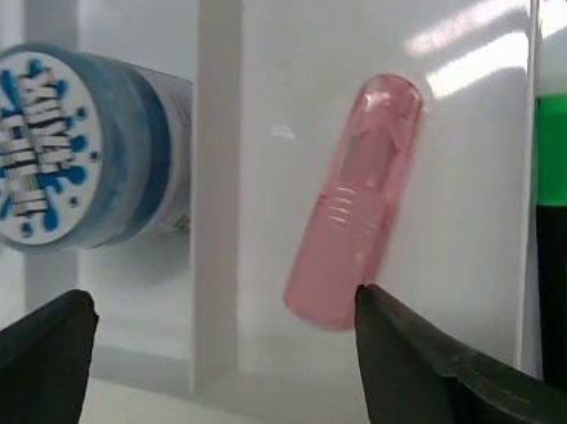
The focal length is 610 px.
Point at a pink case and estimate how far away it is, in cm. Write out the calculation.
Location: (353, 222)
Endpoints: (312, 324), (406, 78)
Span in the image = sqrt((406 - 312)^2 + (324 - 78)^2) = 263 px
Physical span: about 8.7 cm
Depth = focal length * physical span / span in the image = 610 * 8.7 / 263 = 20.2 cm
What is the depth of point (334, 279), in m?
0.202
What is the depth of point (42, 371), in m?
0.111
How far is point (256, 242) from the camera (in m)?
0.226
